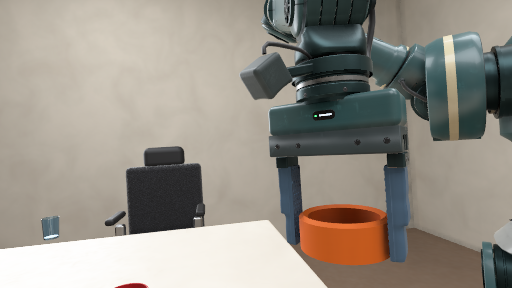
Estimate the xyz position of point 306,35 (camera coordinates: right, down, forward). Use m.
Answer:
(0.042, -0.089, 0.223)

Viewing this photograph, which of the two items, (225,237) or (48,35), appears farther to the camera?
(48,35)

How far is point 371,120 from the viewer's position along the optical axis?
0.20 meters

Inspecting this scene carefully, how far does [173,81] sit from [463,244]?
3186mm

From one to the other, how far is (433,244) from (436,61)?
2.85 meters

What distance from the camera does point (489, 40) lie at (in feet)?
7.25

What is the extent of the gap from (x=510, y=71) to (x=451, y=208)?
2833 millimetres

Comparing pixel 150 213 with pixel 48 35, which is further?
pixel 48 35

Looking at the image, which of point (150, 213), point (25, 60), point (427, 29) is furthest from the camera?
point (427, 29)

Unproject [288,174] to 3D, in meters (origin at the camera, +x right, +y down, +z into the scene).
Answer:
(0.031, 0.029, 0.259)

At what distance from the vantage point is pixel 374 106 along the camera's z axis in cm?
20.1

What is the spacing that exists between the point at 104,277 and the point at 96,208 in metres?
2.20

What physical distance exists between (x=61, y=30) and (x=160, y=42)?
0.88 meters

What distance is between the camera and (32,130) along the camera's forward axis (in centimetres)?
247.0

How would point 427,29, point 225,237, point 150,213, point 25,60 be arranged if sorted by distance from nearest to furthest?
point 225,237, point 150,213, point 25,60, point 427,29

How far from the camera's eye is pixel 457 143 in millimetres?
2546

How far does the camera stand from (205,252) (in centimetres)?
80.5

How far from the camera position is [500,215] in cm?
220.6

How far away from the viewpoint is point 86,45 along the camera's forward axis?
2565 millimetres

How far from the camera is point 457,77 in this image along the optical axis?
0.40 m

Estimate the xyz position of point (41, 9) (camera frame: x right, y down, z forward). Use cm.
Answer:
(-198.1, -124.2, 250.3)

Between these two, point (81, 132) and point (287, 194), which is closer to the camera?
point (287, 194)

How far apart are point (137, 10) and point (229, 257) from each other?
272.2 cm
